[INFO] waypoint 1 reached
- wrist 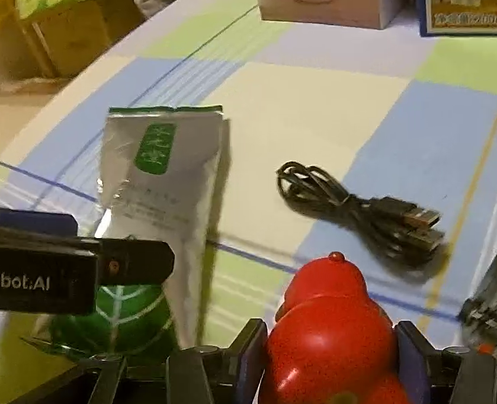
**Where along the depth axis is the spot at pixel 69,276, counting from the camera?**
12.4 centimeters

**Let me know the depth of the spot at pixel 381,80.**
30.1 centimeters

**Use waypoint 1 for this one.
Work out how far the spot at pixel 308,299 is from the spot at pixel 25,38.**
139.6 centimeters

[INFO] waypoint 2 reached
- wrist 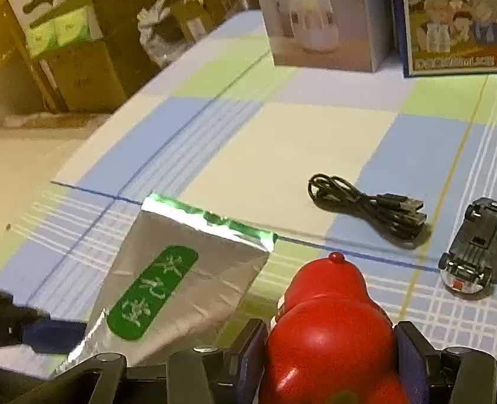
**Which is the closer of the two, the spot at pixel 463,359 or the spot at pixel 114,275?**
The spot at pixel 463,359

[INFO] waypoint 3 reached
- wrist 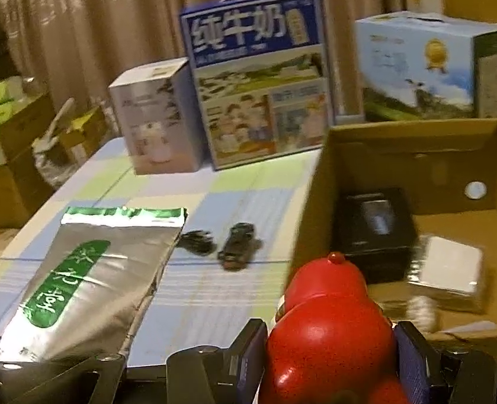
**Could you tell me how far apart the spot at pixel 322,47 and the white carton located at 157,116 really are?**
29.7 centimeters

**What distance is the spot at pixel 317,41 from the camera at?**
67.1 centimeters

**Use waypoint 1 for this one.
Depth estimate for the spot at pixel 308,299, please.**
13.4 centimeters

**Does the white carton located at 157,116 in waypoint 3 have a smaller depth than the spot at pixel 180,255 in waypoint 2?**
No

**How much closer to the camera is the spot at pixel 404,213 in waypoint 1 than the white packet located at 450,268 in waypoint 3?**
20.5 centimeters

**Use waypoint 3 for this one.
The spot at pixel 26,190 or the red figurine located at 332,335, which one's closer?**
The red figurine located at 332,335

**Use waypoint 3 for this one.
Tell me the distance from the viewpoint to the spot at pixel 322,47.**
67.7 centimeters

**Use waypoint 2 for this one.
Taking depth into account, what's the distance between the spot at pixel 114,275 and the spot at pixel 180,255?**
3.5 centimeters

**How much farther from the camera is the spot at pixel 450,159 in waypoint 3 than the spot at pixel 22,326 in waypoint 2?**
29.5 centimeters

